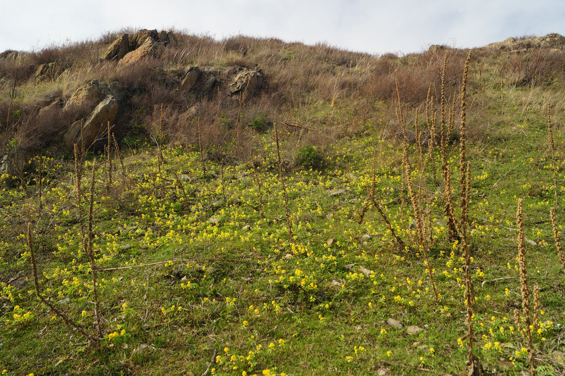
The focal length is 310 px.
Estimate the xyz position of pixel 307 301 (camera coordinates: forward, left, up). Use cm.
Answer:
(389, -32, -143)

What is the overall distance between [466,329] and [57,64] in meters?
17.8

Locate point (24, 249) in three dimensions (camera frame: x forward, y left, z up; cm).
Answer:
(520, 433, -103)

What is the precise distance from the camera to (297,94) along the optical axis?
46.9 feet

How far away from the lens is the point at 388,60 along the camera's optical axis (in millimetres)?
17469

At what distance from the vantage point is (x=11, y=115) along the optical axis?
380 inches

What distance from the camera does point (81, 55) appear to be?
1516 cm

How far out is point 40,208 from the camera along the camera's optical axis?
6309mm

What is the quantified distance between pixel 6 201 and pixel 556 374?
969cm

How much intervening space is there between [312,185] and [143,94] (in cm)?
852

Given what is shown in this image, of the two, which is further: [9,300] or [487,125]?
[487,125]

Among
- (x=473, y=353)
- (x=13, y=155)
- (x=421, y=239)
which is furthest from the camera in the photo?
(x=13, y=155)

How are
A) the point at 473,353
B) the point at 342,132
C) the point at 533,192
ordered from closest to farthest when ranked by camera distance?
the point at 473,353 → the point at 533,192 → the point at 342,132

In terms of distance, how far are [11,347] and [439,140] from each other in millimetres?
10166

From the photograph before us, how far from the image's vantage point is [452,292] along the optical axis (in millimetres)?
3750

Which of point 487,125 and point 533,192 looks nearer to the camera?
point 533,192

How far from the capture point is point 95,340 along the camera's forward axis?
321 centimetres

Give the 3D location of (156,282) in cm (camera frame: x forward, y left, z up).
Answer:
(420, 171, -129)

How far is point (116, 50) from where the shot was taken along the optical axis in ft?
48.6

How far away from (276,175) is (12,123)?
8.35 meters

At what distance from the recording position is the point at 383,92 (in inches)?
516

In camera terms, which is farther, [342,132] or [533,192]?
[342,132]

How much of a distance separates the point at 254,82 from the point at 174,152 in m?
6.15
